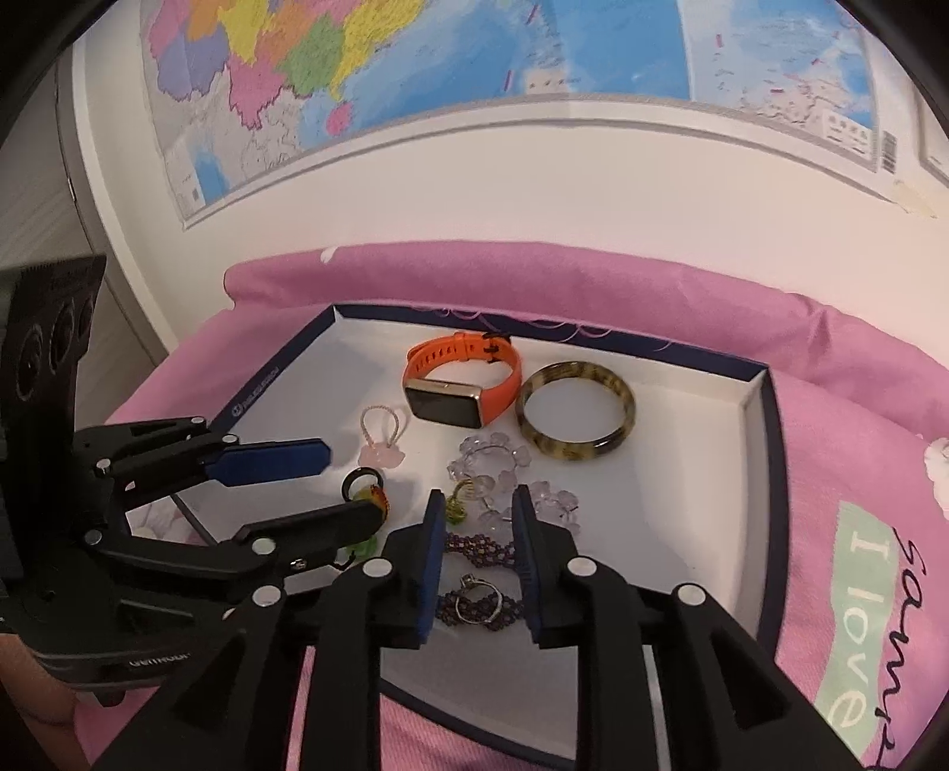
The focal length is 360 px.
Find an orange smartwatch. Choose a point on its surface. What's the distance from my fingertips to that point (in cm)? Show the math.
Where the fingertips would meet: pixel (479, 510), depth: about 12.9 cm
Orange smartwatch: pixel (446, 402), depth: about 18.0 cm
Ahead = object depth - fingertip depth = 18.0 - 12.9 = 5.1 cm
Right of the fingertips: about -1.6 cm
Down from the fingertips: about -4.0 cm
Total distance = sqrt(ahead^2 + right^2 + down^2) = sqrt(5.1^2 + (-1.6)^2 + (-4.0)^2) = 6.7 cm
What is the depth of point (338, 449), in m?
0.194
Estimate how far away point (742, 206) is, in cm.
15.4
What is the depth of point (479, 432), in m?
0.184
